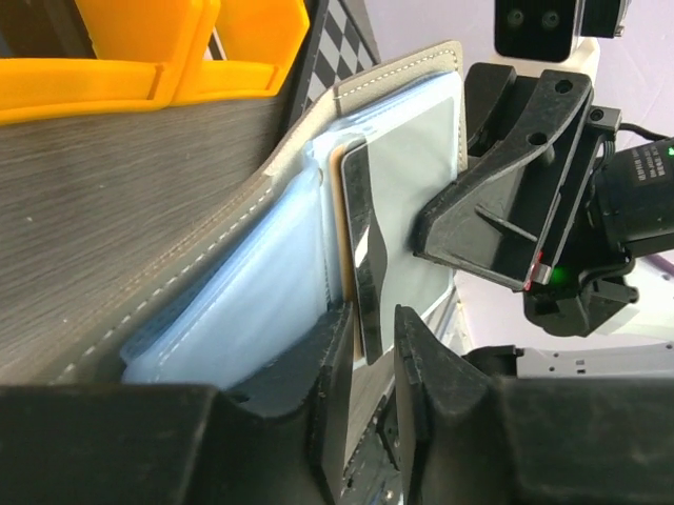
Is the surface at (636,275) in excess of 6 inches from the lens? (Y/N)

Y

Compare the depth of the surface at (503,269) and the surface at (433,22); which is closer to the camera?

The surface at (503,269)

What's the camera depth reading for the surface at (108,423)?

1.3 inches

